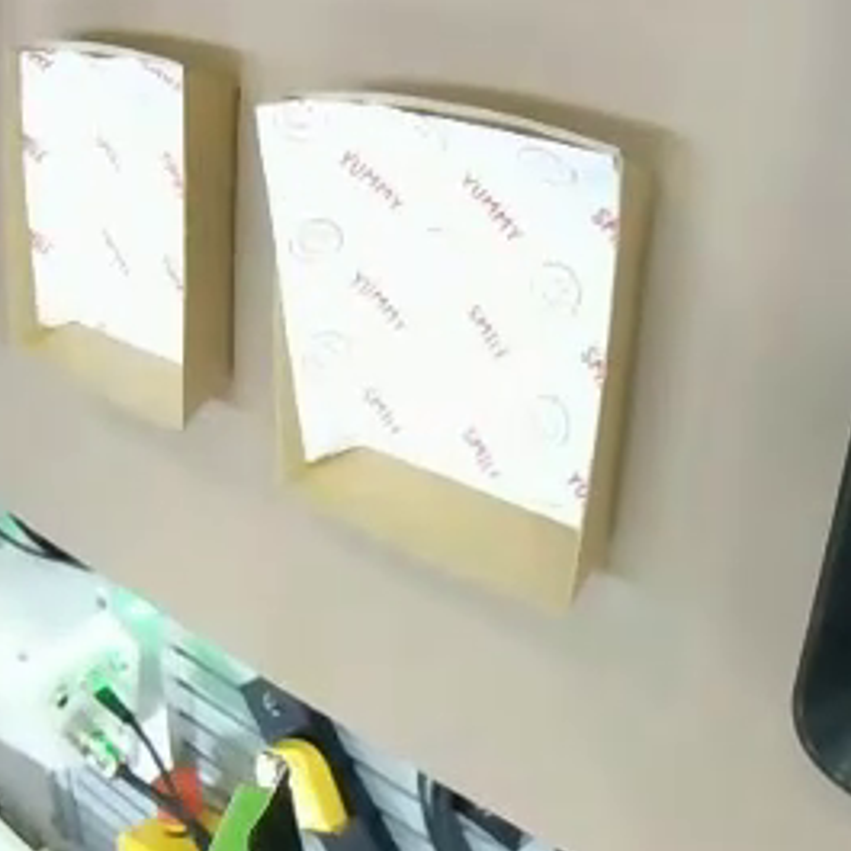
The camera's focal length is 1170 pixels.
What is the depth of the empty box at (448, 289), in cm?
38.4
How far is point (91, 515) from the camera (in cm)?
55.8
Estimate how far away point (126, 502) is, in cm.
53.3
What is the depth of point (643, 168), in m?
0.327
